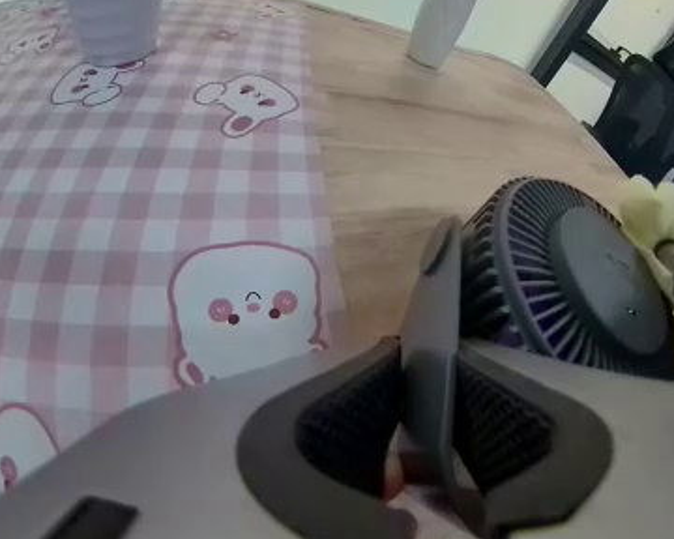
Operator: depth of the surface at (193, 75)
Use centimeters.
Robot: around 22.6 cm
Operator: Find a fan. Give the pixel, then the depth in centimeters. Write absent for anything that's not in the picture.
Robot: (570, 294), 8.8 cm
